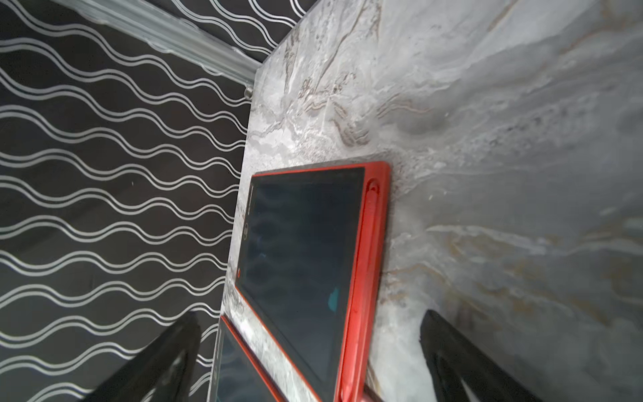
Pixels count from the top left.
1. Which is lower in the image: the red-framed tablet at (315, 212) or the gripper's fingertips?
The gripper's fingertips.
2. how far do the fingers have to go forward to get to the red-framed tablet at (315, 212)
9 cm.
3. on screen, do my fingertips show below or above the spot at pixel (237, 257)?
Below.
